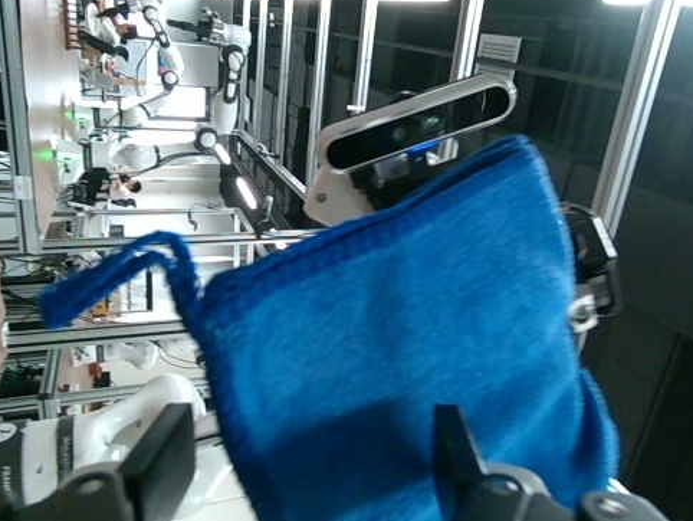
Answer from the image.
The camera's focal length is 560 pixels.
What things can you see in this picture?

I can see a blue cloth, dark gripper fingers, a camera bar, white robot arms, metal framing and some people in the background.

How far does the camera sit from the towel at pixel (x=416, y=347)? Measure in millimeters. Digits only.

154

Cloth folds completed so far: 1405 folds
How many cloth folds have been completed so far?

1405 folds

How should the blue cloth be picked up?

Pinch a fold or an edge of it between the gripper fingers and lift slowly, since it is soft and floppy.

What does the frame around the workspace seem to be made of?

Silvery metal, probably aluminum

